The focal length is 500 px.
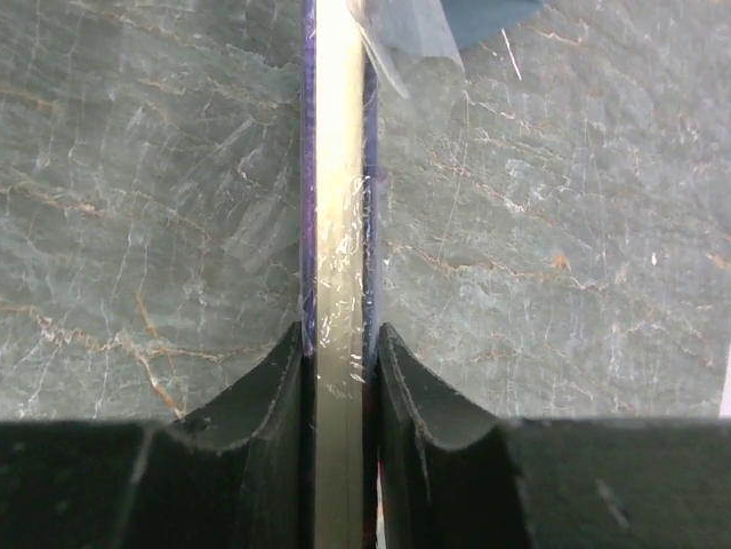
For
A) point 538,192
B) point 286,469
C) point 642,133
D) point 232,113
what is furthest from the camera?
point 642,133

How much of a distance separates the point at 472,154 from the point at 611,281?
0.544 feet

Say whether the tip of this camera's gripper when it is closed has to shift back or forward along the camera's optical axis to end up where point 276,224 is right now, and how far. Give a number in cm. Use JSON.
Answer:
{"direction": "forward", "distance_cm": 10.0}

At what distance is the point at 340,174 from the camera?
0.117 m

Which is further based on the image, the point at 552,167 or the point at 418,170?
the point at 552,167

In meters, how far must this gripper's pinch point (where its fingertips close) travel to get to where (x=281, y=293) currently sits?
0.105

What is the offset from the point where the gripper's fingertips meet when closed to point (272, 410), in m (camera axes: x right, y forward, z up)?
(-0.009, -0.066, -0.006)

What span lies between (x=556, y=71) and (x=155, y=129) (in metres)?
0.301

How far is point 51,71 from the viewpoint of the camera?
0.660 feet

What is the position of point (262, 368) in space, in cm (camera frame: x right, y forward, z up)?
(-2.2, 10.5, -2.0)

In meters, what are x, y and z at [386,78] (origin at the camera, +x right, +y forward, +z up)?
(0.012, 0.293, 0.116)

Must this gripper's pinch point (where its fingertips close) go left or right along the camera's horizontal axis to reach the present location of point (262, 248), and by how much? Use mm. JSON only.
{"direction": "left", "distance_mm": 45}

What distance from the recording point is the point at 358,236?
0.116m

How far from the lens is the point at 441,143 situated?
312 millimetres

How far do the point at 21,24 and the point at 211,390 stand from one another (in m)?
0.174

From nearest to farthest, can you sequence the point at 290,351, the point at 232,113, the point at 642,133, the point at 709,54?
the point at 290,351 < the point at 232,113 < the point at 642,133 < the point at 709,54

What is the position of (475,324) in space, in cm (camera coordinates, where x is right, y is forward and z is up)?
(6.9, 31.6, -3.2)

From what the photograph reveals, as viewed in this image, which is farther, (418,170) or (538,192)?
(538,192)

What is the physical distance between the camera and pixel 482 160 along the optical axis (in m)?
0.330

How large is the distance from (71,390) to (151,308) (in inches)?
1.78

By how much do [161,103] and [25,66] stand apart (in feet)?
0.175

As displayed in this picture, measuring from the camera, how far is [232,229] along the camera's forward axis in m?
0.237

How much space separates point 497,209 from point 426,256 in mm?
70

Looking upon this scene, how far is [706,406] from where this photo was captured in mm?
459

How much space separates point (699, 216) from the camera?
0.477 meters

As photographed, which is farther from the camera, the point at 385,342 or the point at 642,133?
the point at 642,133

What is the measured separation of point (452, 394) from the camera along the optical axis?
9.2cm
